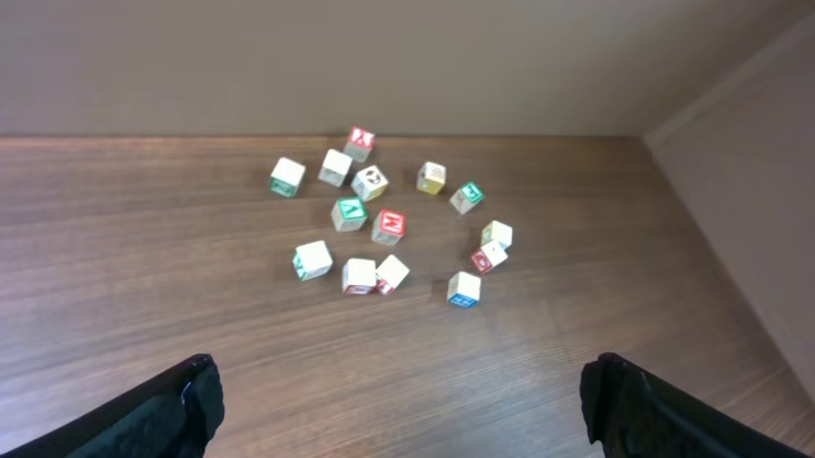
(1) What is the projected distance from the fingertips to the white cube at 465,284 along the approach direction?
Solution: about 34.8cm
(2) if the hand moves 70cm straight ahead, does it still fall short of the cream picture cube at 312,261
Solution: no
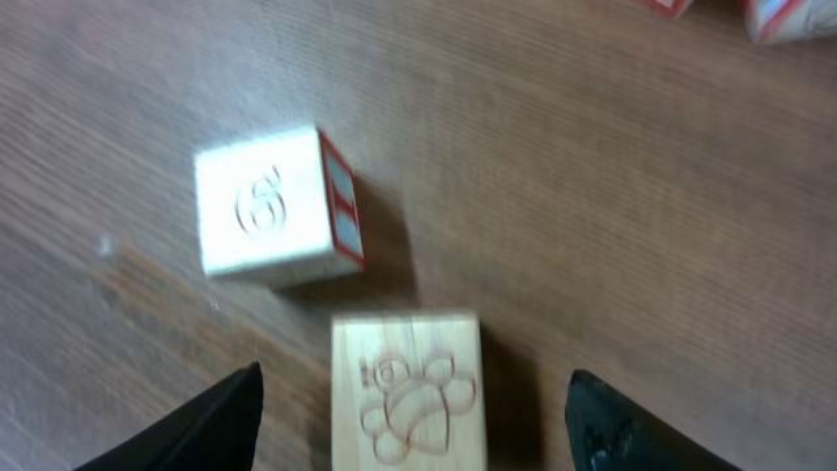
(3) What is the projected distance from the fingertips to the cream picture cube at 277,211 along the approach direction?
Solution: about 1.5cm
